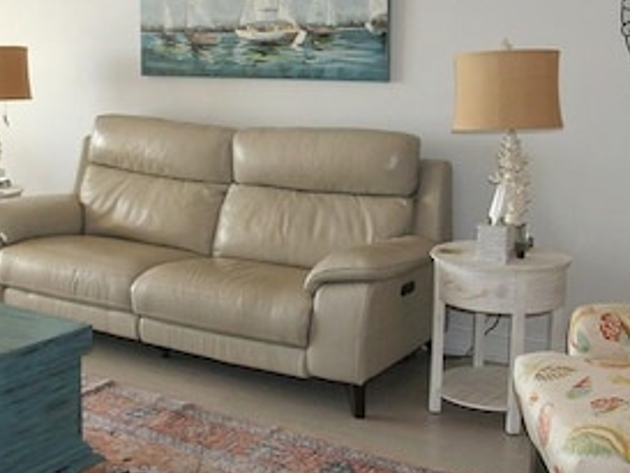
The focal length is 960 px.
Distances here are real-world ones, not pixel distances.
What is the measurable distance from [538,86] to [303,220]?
1.25m

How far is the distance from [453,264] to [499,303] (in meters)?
0.21

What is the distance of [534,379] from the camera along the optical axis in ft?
8.79

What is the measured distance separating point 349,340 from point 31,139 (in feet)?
9.20

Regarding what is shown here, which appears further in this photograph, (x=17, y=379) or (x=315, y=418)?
(x=315, y=418)

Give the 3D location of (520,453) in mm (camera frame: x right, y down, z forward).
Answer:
(675, 716, 3302)

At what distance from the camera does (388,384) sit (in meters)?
3.92

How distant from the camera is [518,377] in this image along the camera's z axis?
280 centimetres

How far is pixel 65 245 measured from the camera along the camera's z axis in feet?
14.0

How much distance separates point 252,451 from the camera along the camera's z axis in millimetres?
3202

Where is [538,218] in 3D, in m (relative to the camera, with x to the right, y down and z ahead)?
(0.91, -0.08, 4.03)

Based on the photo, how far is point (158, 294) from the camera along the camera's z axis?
381cm

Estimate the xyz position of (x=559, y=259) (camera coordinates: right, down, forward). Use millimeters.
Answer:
(863, 78, 3501)

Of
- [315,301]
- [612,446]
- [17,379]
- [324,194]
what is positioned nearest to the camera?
[612,446]

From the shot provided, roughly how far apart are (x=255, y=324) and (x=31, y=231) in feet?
4.62

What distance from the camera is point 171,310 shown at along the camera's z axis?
378 cm

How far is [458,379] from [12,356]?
177cm

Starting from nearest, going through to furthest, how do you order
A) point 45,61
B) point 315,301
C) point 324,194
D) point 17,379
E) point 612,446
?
point 612,446
point 17,379
point 315,301
point 324,194
point 45,61

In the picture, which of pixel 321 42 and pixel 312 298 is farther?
pixel 321 42

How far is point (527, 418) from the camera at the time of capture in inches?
109

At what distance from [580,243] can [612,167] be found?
33 centimetres

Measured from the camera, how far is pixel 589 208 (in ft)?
12.9
